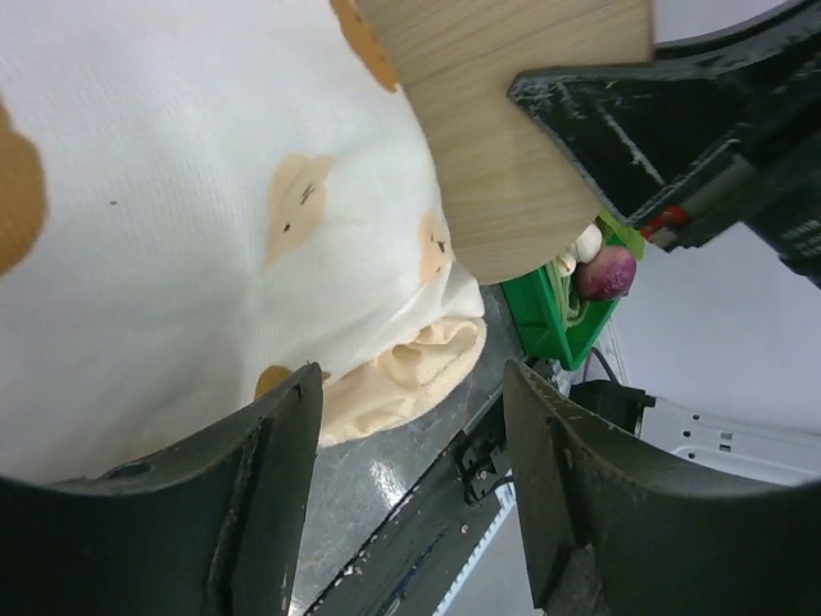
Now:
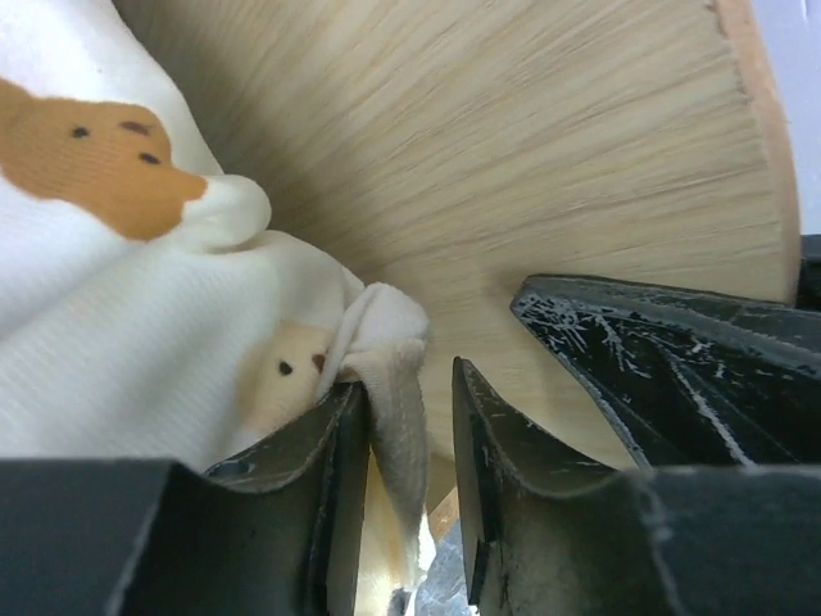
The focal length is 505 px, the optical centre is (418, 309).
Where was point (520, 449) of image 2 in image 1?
on the gripper
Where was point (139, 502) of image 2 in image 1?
on the gripper
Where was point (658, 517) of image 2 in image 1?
on the gripper
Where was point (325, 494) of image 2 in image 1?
on the gripper
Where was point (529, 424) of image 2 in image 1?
on the gripper
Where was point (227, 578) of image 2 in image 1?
on the gripper
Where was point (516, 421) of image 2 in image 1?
on the gripper
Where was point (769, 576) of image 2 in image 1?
on the gripper
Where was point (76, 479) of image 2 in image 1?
on the gripper
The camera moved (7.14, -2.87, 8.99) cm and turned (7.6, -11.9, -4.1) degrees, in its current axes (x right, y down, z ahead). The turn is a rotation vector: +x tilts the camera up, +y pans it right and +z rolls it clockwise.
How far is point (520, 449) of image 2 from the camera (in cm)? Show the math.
In image 1: it moves with the camera, so can't triangulate
Estimated depth ≈ 8.3 cm
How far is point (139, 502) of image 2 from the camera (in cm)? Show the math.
In image 1: it moves with the camera, so can't triangulate
Estimated depth ≈ 3.3 cm
